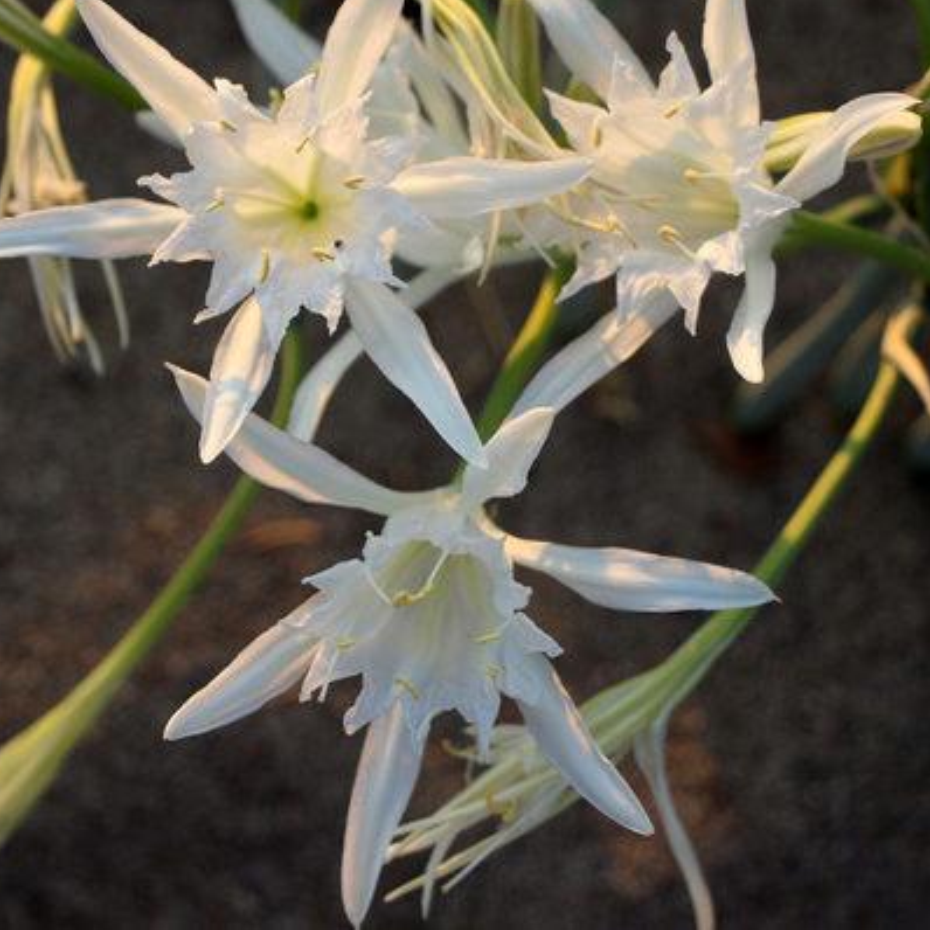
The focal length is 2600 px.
How long is the narrow white petal at pixel [639, 578] in reality?
A) 6 centimetres
B) 3 centimetres

A

Measured side to side, is the narrow white petal at pixel [639, 578] larger than 3 centimetres?
A) No
B) Yes

A

How much jaw opening does the elongated green bud at pixel [863, 150] require? In cm, please.

1 centimetre

